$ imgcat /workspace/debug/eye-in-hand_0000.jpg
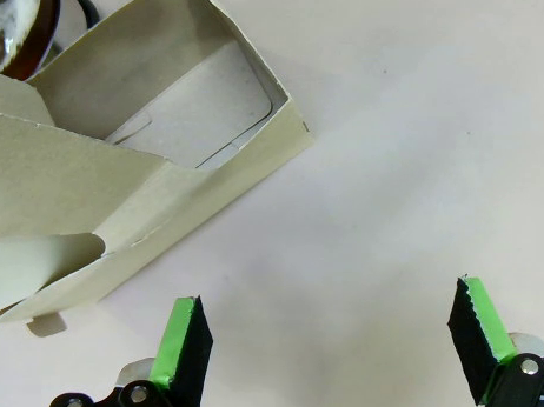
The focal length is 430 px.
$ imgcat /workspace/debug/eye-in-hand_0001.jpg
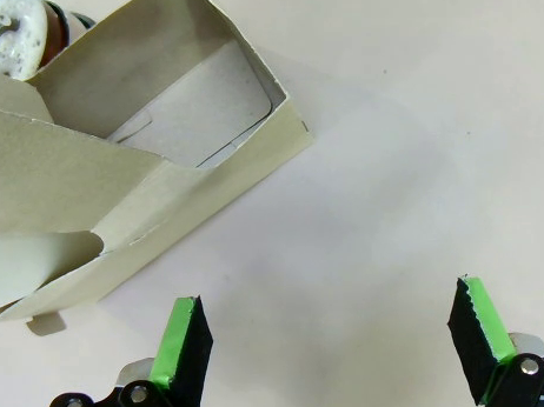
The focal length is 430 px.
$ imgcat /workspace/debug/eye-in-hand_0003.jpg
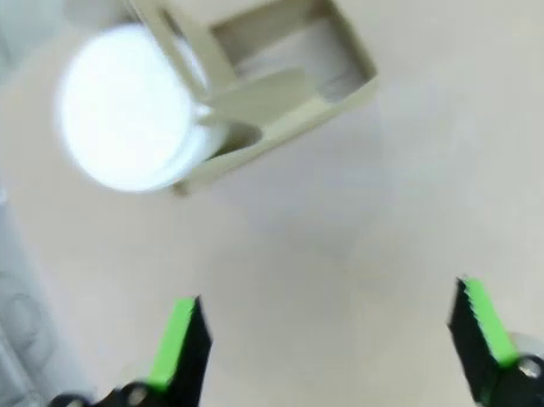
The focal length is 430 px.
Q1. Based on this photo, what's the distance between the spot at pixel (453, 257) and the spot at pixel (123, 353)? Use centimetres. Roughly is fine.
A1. 36 centimeters

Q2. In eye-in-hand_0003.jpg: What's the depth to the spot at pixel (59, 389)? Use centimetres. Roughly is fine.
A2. 160 centimeters

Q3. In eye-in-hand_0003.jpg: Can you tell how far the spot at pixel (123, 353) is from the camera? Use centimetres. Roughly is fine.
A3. 44 centimeters

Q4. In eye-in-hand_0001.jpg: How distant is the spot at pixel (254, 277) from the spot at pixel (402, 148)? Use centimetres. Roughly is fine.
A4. 11 centimeters

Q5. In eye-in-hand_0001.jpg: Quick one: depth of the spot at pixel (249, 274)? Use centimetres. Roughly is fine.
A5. 25 centimeters

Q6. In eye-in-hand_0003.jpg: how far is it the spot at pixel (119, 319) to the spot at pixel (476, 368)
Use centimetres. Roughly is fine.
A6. 41 centimeters

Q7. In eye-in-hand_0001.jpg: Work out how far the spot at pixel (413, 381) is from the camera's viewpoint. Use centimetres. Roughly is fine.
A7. 22 centimeters

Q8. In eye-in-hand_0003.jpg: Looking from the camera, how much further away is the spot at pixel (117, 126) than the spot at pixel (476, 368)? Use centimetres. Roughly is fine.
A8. 12 centimeters

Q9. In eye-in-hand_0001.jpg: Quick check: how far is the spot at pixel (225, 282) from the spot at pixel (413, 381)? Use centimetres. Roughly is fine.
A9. 13 centimeters

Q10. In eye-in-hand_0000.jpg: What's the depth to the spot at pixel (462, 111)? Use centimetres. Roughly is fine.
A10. 22 centimeters

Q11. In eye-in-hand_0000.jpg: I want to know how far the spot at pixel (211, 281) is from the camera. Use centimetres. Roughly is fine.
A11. 25 centimeters

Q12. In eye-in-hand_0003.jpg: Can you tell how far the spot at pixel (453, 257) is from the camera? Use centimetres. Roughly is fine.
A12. 36 centimeters

